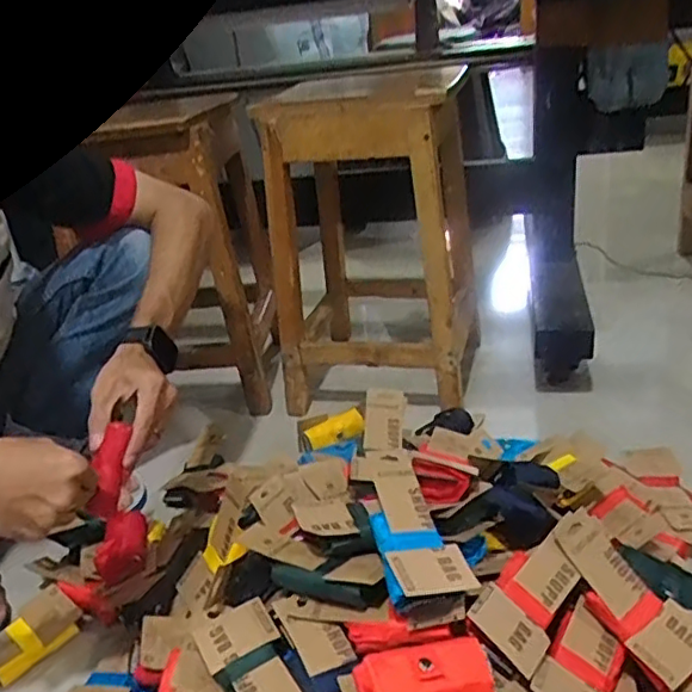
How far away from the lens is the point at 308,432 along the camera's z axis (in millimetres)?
1055

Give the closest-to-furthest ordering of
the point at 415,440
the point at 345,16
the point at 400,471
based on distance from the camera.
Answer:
the point at 400,471 < the point at 415,440 < the point at 345,16

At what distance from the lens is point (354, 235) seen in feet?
5.843

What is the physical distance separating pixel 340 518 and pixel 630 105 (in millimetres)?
791

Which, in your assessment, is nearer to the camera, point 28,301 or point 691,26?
point 28,301

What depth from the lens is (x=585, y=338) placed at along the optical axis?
3.411 feet

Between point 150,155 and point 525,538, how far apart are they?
0.725 m

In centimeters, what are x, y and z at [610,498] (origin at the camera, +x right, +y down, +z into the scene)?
(32.2, 18.5, 83.6)

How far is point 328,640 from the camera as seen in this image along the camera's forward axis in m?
0.597

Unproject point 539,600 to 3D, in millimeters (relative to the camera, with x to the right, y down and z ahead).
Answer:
(175, 230, 619)

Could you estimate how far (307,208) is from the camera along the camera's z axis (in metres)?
1.240

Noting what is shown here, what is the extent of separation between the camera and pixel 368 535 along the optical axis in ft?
2.088

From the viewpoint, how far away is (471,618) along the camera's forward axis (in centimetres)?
58.0

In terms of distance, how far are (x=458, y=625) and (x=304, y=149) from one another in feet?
2.179

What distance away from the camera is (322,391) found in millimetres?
1279

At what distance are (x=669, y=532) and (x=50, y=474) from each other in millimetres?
677

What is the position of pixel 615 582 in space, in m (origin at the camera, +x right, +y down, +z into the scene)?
(0.249, 0.219, 0.634)

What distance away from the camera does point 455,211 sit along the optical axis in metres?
1.181

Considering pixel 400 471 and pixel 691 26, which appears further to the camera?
pixel 691 26

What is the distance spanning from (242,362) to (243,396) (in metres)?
0.061

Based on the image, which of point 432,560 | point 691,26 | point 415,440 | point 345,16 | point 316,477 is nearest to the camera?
point 432,560

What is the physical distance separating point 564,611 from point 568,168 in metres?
0.748
